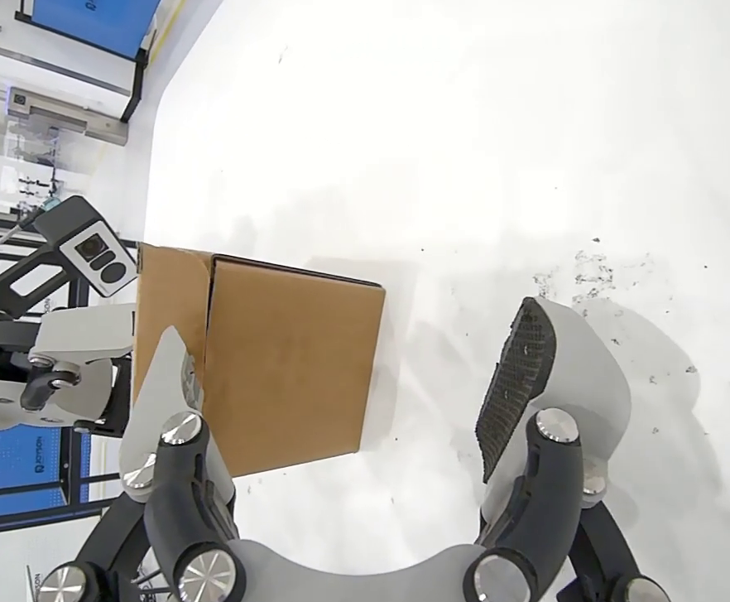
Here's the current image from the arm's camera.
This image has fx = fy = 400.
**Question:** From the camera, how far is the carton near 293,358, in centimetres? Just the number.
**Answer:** 15.5

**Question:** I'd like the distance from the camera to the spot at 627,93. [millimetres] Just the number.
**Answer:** 111

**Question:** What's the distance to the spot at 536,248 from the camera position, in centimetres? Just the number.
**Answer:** 12.9

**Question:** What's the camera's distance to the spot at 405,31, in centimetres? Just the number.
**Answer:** 18.8

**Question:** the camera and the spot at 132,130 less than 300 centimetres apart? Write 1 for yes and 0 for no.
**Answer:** 0

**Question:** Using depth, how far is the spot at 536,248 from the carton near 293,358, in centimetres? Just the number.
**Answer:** 9.6

